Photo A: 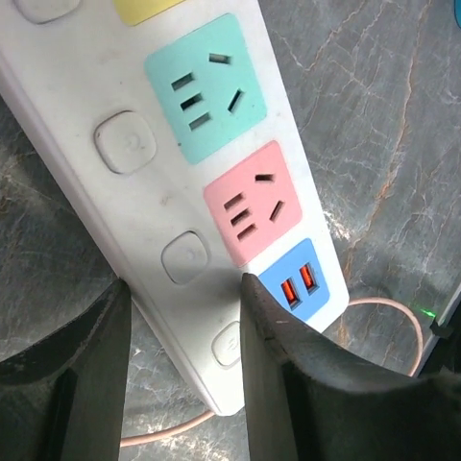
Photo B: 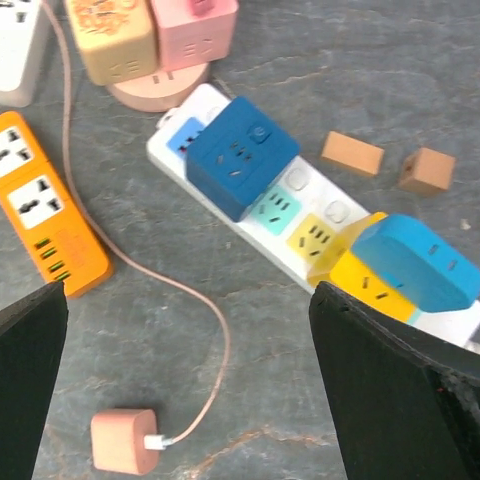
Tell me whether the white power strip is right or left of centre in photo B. left
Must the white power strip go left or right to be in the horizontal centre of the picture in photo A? right
